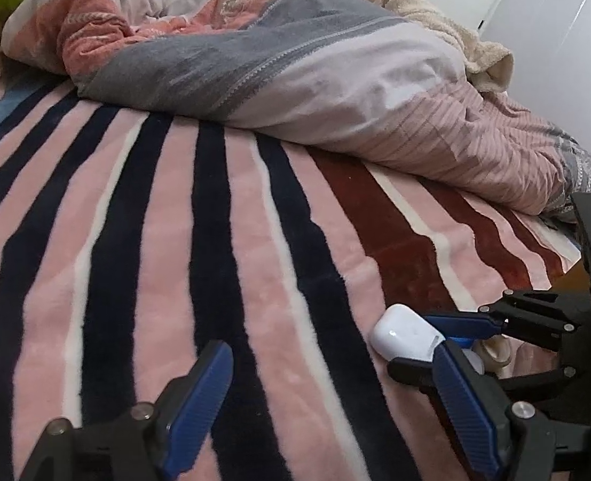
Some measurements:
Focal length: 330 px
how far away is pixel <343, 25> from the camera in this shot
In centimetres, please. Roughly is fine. Pixel <343, 25> sits about 40 cm away.
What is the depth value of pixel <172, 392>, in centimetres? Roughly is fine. 9 cm from the camera.
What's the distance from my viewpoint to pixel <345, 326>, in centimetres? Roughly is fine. That's 20 cm.
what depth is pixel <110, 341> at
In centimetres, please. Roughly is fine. It's 15 cm away.
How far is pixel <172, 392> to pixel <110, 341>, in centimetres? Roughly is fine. It comes to 9 cm.
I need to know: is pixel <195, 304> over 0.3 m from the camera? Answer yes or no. no
